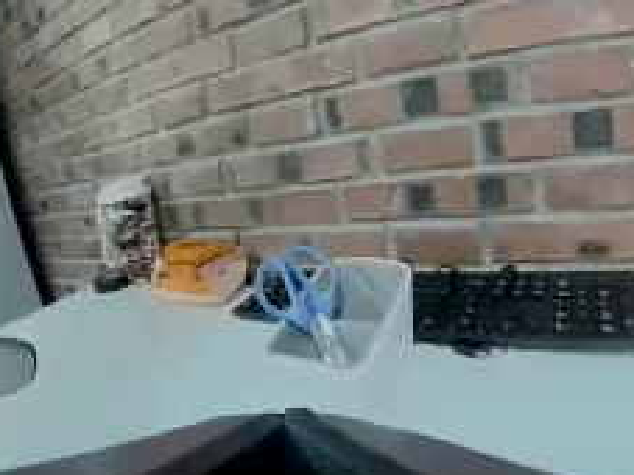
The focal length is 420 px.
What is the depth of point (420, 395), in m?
0.313
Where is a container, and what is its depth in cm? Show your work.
Location: (127, 202)
Edges: (122, 180), (135, 280)
Size in pixels = √((135 − 122)² + (280 − 180)²) = 101 px
Actual size ≈ 17.0 cm
Depth = focal length × actual size / size in pixels = 420 × 17.0 / 101 = 70.7 cm
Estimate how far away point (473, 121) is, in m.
0.429
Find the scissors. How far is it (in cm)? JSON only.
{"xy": [314, 297], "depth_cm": 34.5}
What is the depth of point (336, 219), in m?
0.548
